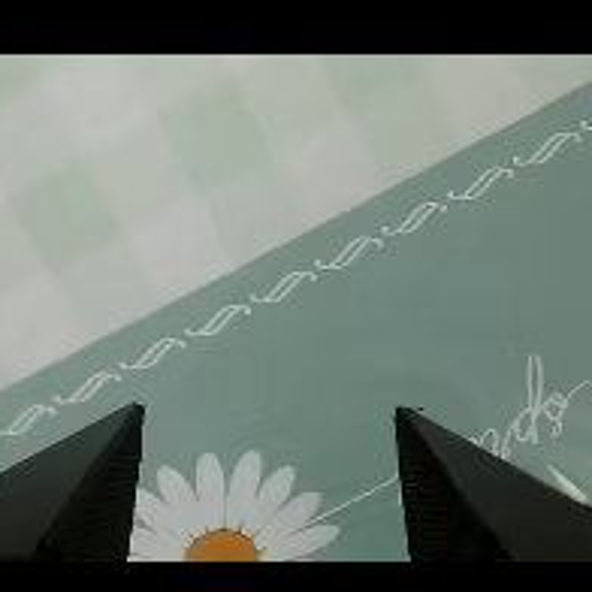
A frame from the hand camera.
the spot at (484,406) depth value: 36.0 centimeters.
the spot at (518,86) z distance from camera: 33.9 centimeters.
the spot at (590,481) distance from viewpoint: 37.1 centimeters.
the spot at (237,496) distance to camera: 35.1 centimeters.
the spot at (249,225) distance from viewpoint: 33.4 centimeters.
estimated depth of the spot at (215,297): 33.7 centimeters.
